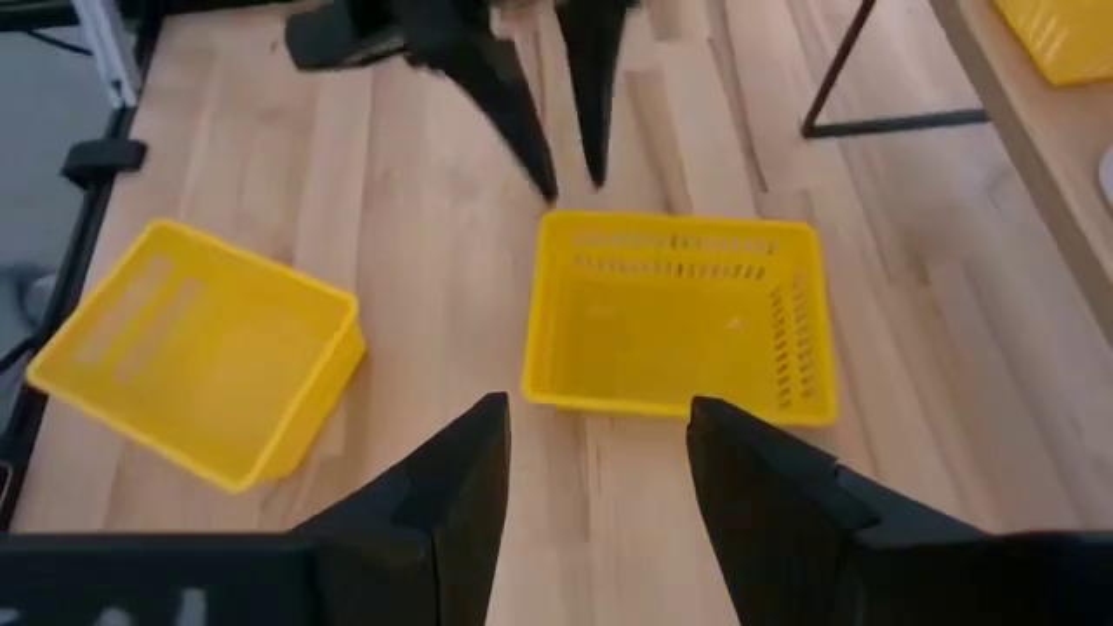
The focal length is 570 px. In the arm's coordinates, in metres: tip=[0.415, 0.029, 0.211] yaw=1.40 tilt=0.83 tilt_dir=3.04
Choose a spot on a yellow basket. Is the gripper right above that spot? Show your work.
Yellow basket: at (206, 350)
Going straight down, the gripper lands at: (599, 534)
Error right in the image ≈ -0.251 m
Error up in the image ≈ 0.110 m
Image right, in the arm's axes = (cos(yaw), sin(yaw)) = (cos(1.40), sin(1.40)) = (0.170, 0.985)
Image up, in the arm's axes = (-sin(yaw), cos(yaw)) = (-0.985, 0.170)
Move = error right × image right + error up × image up = -0.251 × (0.170, 0.985) + 0.110 × (-0.985, 0.170) = (-0.151, -0.229) m
New position = tip + move = (0.415, 0.029) + (-0.151, -0.229) = (0.264, -0.200) m
Length of the move = √((-0.151)² + (-0.229)²) = 0.274 m
Lined up (within 0.02 m)? 0.274 ≥ 0.02, so no
